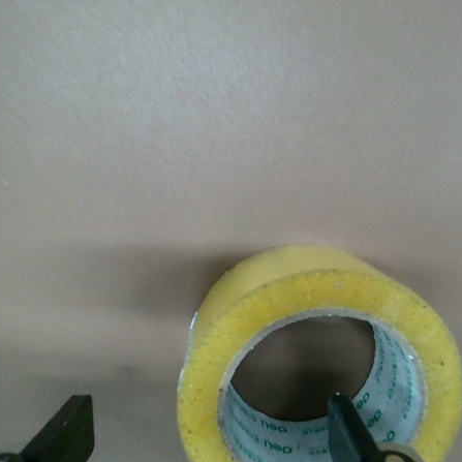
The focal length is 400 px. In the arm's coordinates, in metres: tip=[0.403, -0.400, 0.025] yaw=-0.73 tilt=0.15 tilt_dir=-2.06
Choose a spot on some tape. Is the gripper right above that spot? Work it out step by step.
Tape: pixel (244, 452)
Going straight down, the gripper lands at: (211, 403)
Error right in the image ≈ 0.013 m
Error up in the image ≈ -0.014 m
Image right, in the arm's axes = (cos(yaw), sin(yaw)) = (cos(-0.73), sin(-0.73)) = (0.745, -0.667)
Image up, in the arm's axes = (-sin(yaw), cos(yaw)) = (0.667, 0.745)
Move = error right × image right + error up × image up = 0.013 × (0.745, -0.667) + (-0.014) × (0.667, 0.745) = (0.000, -0.019) m
New position = tip + move = (0.403, -0.400) + (0.000, -0.019) = (0.403, -0.419) m
Length of the move = √(0.000² + (-0.019)²) = 0.019 m
Lined up (within 0.02 m)? 0.019 < 0.02, so yes
